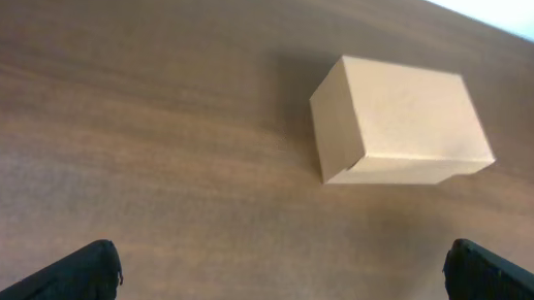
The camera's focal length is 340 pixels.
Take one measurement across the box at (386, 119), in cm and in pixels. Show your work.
True span: about 22.0 cm
Endpoints: (313, 119), (477, 119)
Span in the image = 477 - 313 = 164 px
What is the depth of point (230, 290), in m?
0.347
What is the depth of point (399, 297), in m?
0.409
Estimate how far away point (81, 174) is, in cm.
34.5
